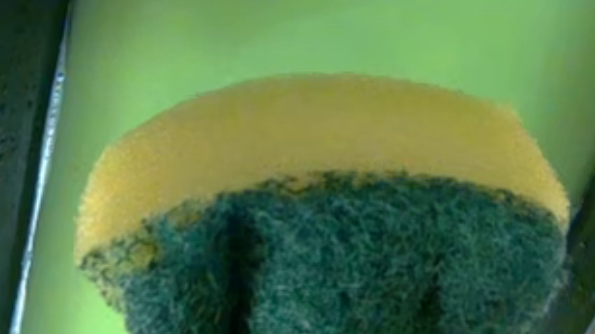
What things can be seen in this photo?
A two-layer scouring sponge and a light green surface with a pale edge, with dark areas beyond it.
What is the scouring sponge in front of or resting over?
A flat light green surface
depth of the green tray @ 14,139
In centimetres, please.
about 20.9cm
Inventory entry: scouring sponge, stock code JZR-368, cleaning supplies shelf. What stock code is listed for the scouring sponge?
JZR-368
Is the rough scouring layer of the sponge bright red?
No, it is dark green.
